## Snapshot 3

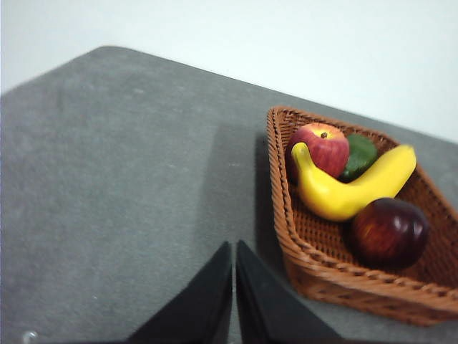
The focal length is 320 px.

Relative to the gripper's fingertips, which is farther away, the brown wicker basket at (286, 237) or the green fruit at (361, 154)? green fruit
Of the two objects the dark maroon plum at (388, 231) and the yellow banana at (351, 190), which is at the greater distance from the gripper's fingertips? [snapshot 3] yellow banana
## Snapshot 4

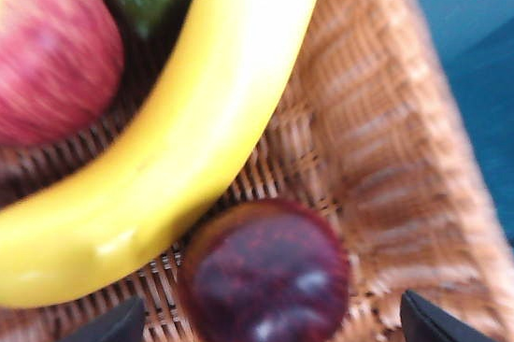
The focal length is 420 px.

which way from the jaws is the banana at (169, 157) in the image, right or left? left
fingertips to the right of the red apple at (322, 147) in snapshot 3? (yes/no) no
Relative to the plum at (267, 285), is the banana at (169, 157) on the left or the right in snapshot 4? left
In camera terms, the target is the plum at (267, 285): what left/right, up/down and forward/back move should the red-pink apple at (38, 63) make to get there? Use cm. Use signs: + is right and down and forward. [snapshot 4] (6.7, 6.6, 0.0)
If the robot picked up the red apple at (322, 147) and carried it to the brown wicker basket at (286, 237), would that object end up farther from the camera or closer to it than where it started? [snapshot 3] closer
